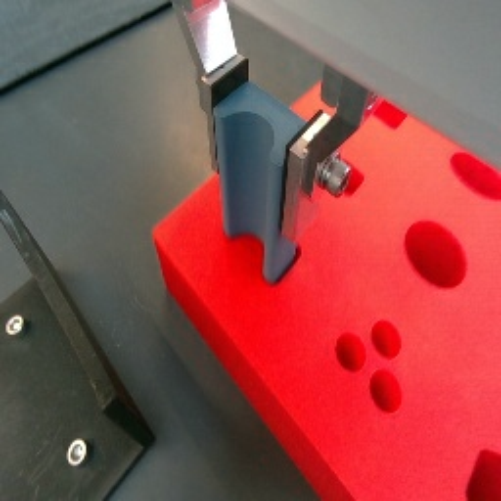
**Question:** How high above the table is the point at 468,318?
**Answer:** 4.7 centimetres.

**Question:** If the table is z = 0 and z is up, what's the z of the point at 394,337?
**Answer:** 4.5 centimetres.

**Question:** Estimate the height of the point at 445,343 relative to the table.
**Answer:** 4.7 centimetres.

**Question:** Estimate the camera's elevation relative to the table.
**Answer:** 18.9 centimetres.

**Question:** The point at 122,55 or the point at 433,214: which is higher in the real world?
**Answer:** The point at 433,214.

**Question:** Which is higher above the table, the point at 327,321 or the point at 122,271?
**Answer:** The point at 327,321.

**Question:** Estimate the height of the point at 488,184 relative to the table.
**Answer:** 3.9 centimetres.

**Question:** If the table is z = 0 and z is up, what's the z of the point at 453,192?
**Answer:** 4.7 centimetres.

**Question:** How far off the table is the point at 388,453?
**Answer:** 4.8 centimetres.

